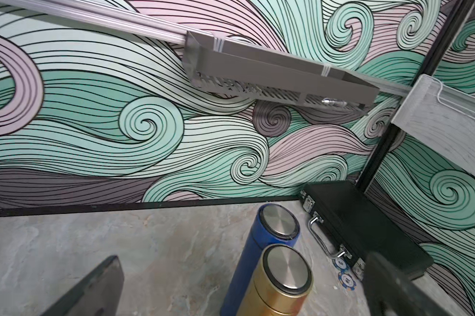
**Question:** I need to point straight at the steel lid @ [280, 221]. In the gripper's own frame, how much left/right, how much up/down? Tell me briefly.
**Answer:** Move 0.05 m to the right and 0.18 m down.

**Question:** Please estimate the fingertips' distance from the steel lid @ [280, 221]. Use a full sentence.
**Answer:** From the end effector fingertips to the steel lid @ [280, 221] it is 0.26 m.

